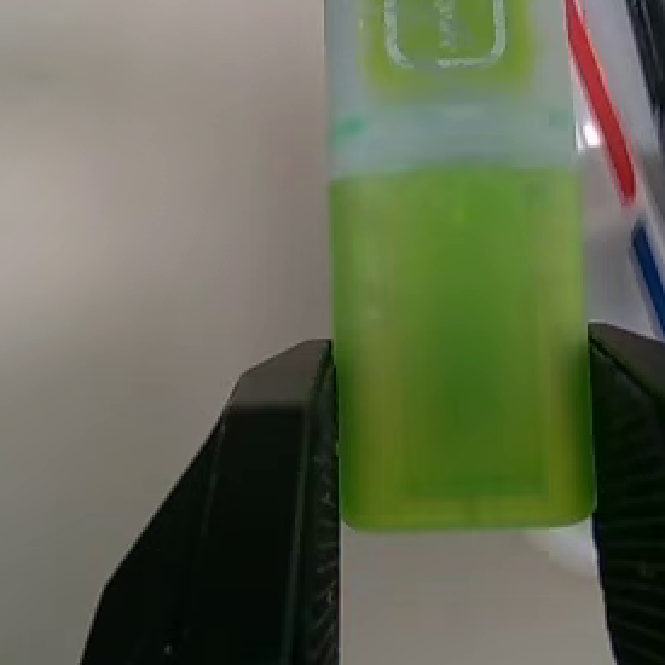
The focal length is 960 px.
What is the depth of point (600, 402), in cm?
8.8
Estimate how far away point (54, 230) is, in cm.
20.0
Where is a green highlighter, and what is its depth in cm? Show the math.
Location: (455, 163)
Edge pixels: (329, 119), (573, 109)
Span in the image = √((573 - 329)² + (119 - 109)²) = 244 px
Real span ≈ 2.4 cm
Distance from the camera = focal length · real span / span in the image = 960 · 2.4 / 244 = 9.4 cm
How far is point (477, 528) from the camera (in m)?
0.090
